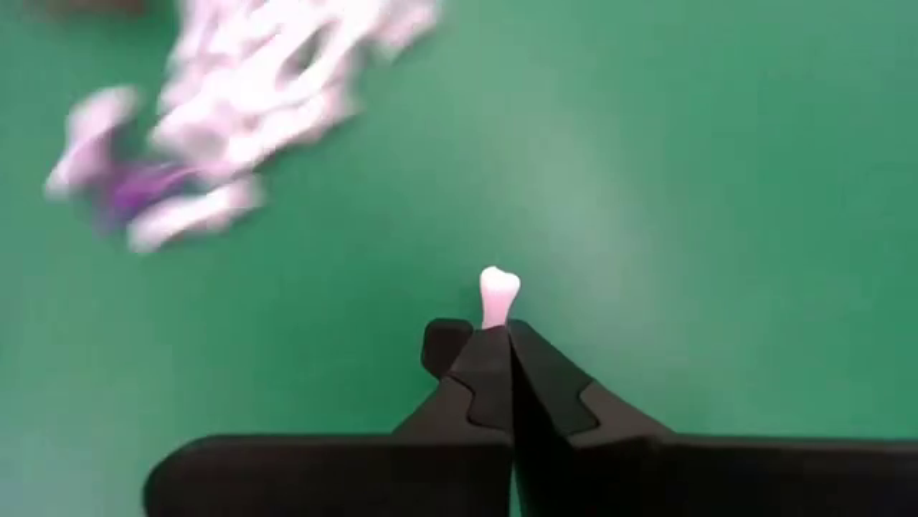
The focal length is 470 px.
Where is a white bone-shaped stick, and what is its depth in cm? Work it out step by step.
Position in the image: (202, 214)
Edges: (128, 234), (261, 195)
Size in the image = sqrt((261 - 128)^2 + (234 - 195)^2) = 139 px
Actual size: about 3.8 cm
Depth = focal length * actual size / size in the image = 470 * 3.8 / 139 = 12.8 cm
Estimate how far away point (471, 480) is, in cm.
3.6
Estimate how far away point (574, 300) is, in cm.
13.2
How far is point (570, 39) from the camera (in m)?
0.141
